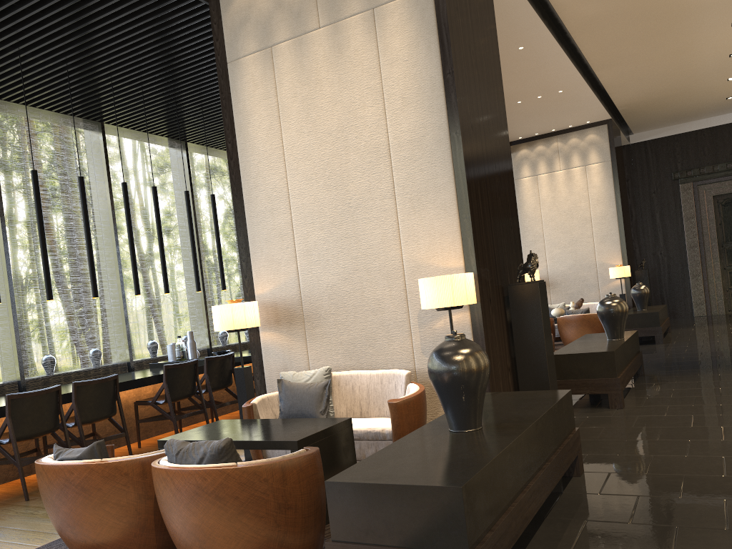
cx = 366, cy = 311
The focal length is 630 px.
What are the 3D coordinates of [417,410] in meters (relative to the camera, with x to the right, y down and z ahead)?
(0.34, 0.65, 4.19)

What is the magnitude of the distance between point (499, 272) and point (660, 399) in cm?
218

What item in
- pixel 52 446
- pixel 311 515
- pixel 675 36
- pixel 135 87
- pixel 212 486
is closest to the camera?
pixel 212 486

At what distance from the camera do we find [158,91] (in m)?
7.44

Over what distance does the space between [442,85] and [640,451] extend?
2.87 meters

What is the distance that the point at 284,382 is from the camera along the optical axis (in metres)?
4.79

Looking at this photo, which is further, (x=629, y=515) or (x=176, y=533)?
(x=629, y=515)

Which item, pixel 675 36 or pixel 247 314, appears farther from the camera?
pixel 675 36

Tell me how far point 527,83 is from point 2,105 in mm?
7011

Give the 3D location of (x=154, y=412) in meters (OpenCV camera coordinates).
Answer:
(-2.35, 1.12, 7.05)

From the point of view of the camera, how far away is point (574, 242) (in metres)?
12.7

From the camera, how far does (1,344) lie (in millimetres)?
6896

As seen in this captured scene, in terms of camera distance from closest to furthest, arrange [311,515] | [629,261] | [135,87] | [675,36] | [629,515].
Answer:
1. [311,515]
2. [629,515]
3. [135,87]
4. [675,36]
5. [629,261]

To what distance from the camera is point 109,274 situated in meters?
8.37

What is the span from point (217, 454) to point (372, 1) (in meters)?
3.64

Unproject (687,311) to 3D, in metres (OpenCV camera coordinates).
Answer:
(7.38, -0.02, 14.53)

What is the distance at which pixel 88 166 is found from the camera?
842 cm

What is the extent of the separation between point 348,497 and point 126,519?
131 centimetres

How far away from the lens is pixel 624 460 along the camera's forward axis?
4.04 meters

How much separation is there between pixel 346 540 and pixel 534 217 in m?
11.5

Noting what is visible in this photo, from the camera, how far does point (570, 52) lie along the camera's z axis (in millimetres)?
8780

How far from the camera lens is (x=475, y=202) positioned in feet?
15.0

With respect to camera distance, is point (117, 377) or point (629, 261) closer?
point (117, 377)
